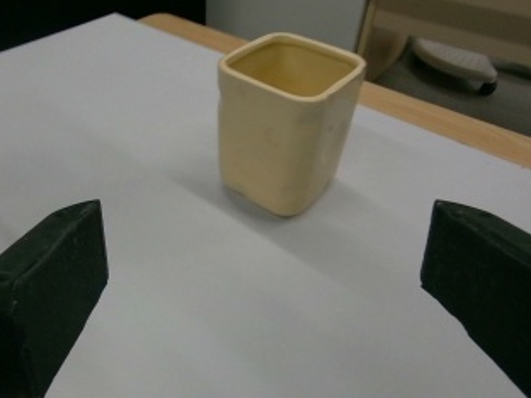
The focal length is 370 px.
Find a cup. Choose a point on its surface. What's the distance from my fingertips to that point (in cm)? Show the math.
Where the fingertips would meet: at (260, 215), depth ≈ 11.2 cm
Cup: at (291, 125), depth ≈ 22.7 cm
Forward = object depth − fingertip depth = 22.7 − 11.2 = 11.5 cm
Right of the fingertips ≈ 2.9 cm
Down from the fingertips ≈ -4.9 cm
Distance = √(forward² + right² + down²) = √(11.5² + 2.9² + (-4.9)²) = 12.8 cm
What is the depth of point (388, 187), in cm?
32.2
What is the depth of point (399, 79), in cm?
177.1
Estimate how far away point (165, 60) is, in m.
0.50
